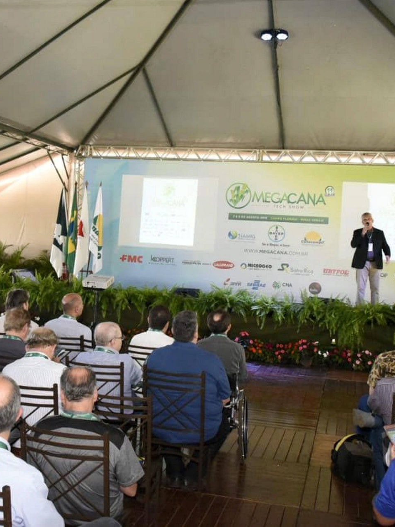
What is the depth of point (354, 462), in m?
4.289
